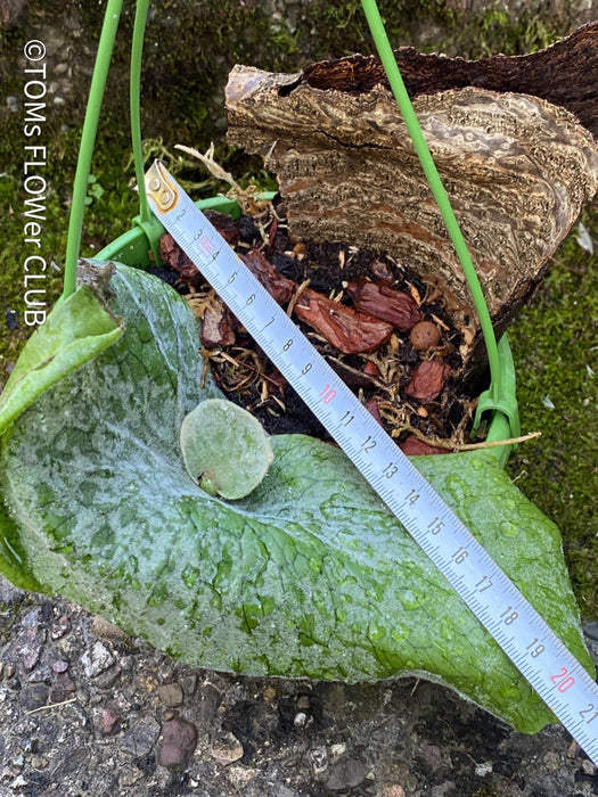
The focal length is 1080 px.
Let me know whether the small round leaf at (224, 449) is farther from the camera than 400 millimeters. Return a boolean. false
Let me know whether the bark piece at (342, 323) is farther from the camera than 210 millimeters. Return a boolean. true
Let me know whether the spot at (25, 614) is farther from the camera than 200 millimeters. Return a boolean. true
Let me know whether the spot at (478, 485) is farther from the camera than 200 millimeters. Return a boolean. true
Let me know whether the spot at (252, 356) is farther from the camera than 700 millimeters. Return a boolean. false
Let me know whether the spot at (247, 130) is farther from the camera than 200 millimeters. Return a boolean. true
